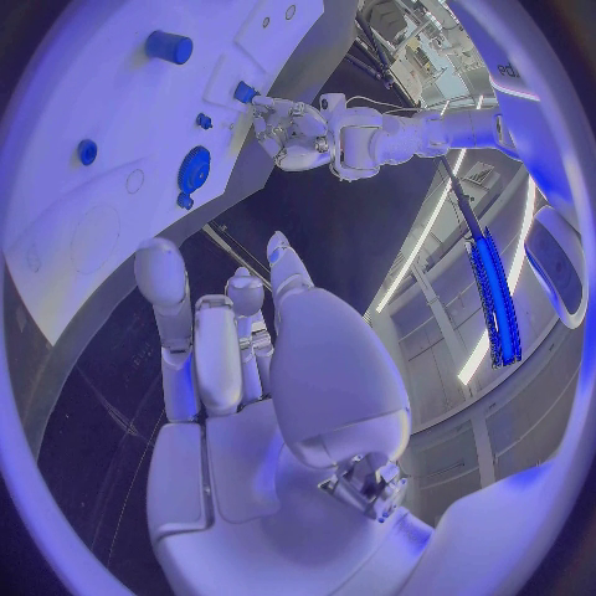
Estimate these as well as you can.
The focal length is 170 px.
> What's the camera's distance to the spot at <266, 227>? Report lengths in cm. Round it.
98
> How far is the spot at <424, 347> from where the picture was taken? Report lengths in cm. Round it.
209
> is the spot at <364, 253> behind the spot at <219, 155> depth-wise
Yes.
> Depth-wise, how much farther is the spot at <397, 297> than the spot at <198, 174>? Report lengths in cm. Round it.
258
